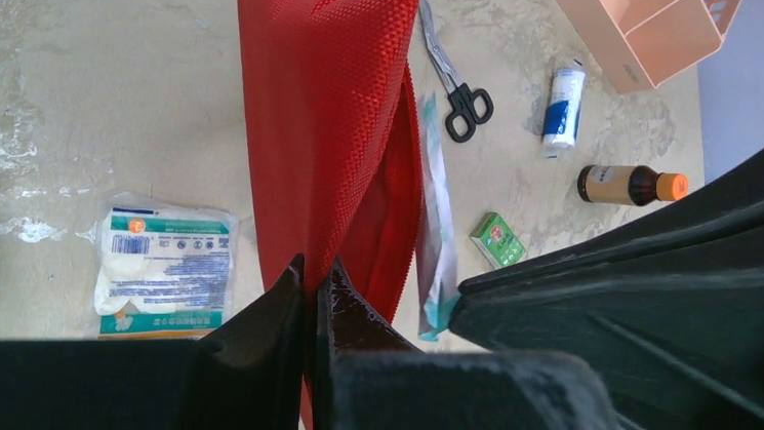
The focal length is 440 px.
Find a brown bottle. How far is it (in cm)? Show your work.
Location: (633, 186)
Opposite edges: (632, 166), (632, 204)
Apparent size = 204 − 166 = 38 px
Physical size ≈ 4.1 cm
Depth = focal length × physical size ÷ apparent size = 440 × 4.1 ÷ 38 = 47.5 cm
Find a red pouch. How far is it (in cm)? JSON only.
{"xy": [324, 34], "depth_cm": 10.1}
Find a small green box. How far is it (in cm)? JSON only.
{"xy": [493, 237], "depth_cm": 43.5}
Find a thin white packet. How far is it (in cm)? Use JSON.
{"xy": [436, 244], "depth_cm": 13.0}
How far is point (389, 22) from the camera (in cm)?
8.8
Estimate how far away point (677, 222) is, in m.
0.117
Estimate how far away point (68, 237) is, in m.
0.286
